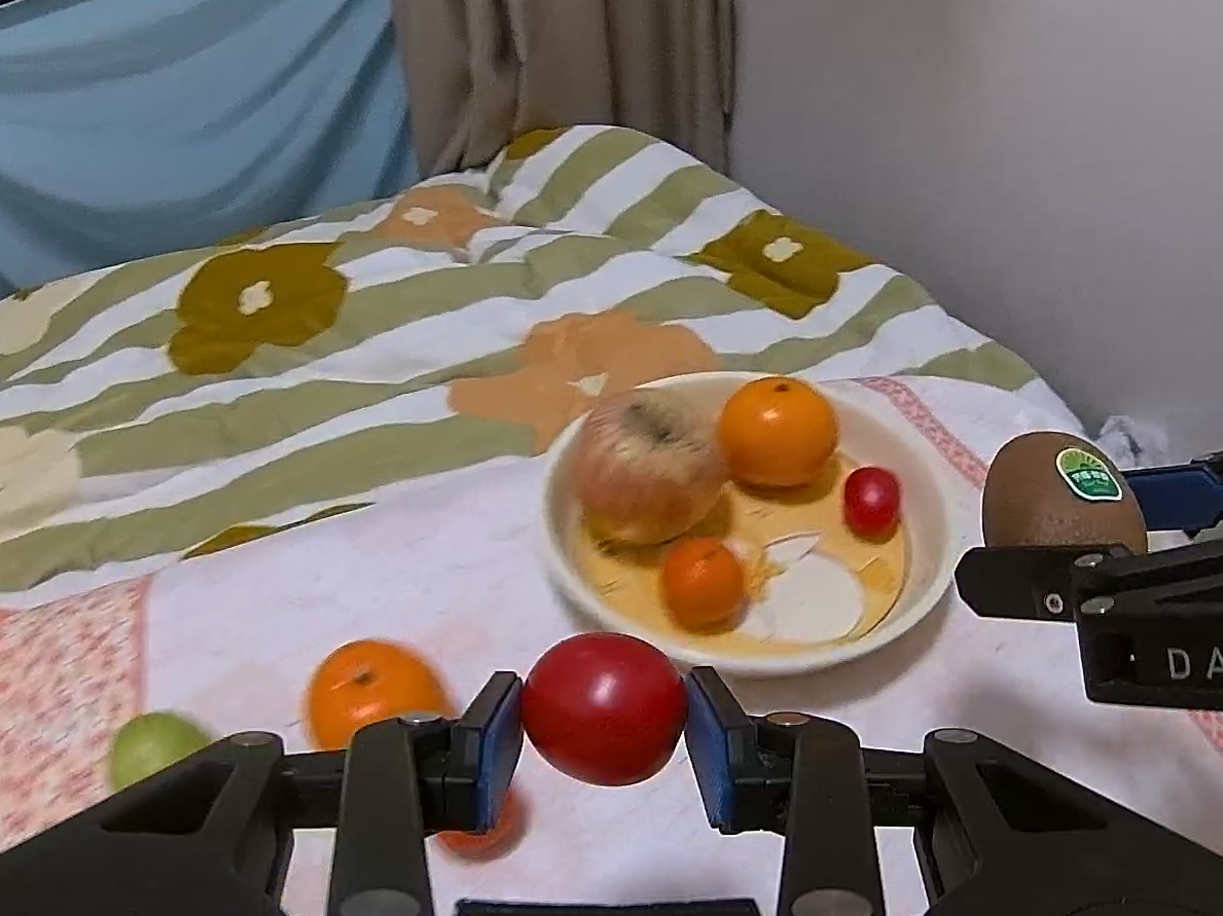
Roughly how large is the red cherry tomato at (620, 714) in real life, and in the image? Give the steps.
Physical span ≈ 3.1 cm
Endpoints: (529, 675), (677, 739)
Span in the image = √((677 - 529)² + (739 - 675)²) = 161 px
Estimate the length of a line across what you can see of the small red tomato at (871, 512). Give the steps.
Physical span ≈ 3.6 cm
Endpoints: (871, 466), (871, 539)
Span in the image = 539 - 466 = 73 px
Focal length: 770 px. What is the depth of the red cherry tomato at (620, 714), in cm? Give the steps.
Distance from the camera = focal length × physical span / span in the image = 770 × 3.1 / 161 = 14.8 cm
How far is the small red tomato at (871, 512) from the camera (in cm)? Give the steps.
Distance from the camera = focal length × physical span / span in the image = 770 × 3.6 / 73 = 38.0 cm
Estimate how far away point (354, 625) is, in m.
0.344
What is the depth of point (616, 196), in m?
1.088
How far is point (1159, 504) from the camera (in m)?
0.183
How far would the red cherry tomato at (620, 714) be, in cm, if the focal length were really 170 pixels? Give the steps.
Distance from the camera = focal length × physical span / span in the image = 170 × 3.1 / 161 = 3.3 cm
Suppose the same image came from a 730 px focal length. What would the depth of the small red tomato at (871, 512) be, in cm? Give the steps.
Distance from the camera = focal length × physical span / span in the image = 730 × 3.6 / 73 = 36.0 cm
